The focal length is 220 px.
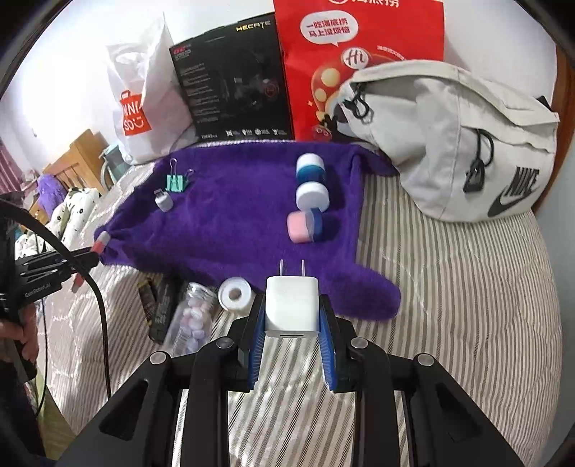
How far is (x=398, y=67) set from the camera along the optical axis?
14.1 centimetres

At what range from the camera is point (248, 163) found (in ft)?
1.041

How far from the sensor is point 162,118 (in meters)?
0.328

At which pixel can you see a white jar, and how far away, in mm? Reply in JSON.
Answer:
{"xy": [312, 196], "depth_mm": 228}

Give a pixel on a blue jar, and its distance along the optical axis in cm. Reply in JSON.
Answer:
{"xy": [311, 169], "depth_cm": 24.5}

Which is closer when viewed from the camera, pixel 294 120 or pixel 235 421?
pixel 235 421

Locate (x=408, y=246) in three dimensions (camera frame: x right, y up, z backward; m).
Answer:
(0.125, -0.003, -0.215)

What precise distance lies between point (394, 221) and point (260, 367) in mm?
208

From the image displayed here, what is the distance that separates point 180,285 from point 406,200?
0.950 ft

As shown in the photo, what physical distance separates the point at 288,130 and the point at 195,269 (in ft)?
0.936

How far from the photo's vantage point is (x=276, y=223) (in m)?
0.248

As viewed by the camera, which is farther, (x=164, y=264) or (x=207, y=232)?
(x=207, y=232)

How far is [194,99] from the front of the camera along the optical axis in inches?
12.83

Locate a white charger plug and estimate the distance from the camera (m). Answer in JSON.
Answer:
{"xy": [291, 305], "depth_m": 0.104}

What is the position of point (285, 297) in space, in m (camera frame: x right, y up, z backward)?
(-0.003, -0.026, -0.106)

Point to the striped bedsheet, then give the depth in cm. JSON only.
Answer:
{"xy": [449, 287], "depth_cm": 17.9}

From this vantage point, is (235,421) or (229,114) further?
(229,114)

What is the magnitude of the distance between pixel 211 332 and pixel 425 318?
19.9 cm

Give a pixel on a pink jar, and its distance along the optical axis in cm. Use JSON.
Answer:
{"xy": [304, 227], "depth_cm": 21.7}

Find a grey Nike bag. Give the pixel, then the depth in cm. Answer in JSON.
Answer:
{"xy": [467, 144], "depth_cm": 14.2}

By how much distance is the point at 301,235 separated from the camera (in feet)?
0.713

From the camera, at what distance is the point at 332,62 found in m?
0.215

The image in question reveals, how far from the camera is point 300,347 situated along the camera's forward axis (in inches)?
6.79
